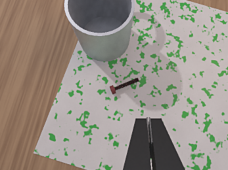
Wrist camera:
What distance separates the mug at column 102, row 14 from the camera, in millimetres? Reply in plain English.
From the lens, the mug at column 102, row 14 is about 290 millimetres away.
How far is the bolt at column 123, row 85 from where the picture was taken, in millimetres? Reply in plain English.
In this image, the depth of the bolt at column 123, row 85 is roughly 275 millimetres.
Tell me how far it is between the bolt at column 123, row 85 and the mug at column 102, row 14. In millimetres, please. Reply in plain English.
The estimated distance from the mug at column 102, row 14 to the bolt at column 123, row 85 is 104 millimetres.
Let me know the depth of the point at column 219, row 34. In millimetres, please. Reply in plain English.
The depth of the point at column 219, row 34 is 292 millimetres.
